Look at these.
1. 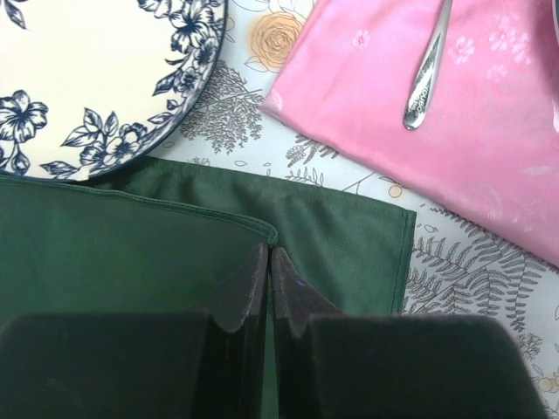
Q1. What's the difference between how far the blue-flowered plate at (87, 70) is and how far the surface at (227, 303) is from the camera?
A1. 0.144 m

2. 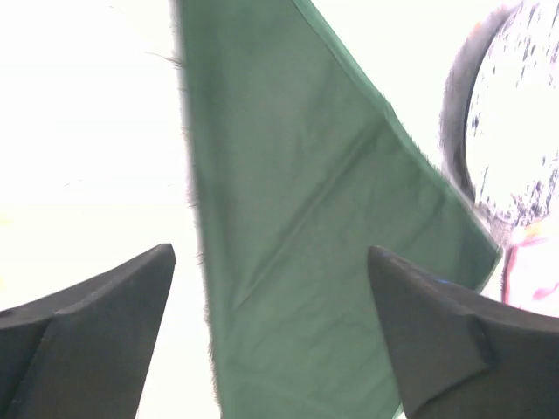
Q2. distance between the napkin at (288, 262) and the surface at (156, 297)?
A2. 0.152 m

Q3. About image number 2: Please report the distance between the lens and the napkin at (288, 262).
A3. 0.271 m

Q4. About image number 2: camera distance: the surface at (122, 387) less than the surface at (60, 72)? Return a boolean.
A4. true

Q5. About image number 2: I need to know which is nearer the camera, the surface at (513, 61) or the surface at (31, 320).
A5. the surface at (31, 320)

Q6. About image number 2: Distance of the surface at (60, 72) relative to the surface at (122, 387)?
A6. 0.171 m

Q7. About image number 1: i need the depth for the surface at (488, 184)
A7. 0.213 m

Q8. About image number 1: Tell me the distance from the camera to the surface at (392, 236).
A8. 0.225 m

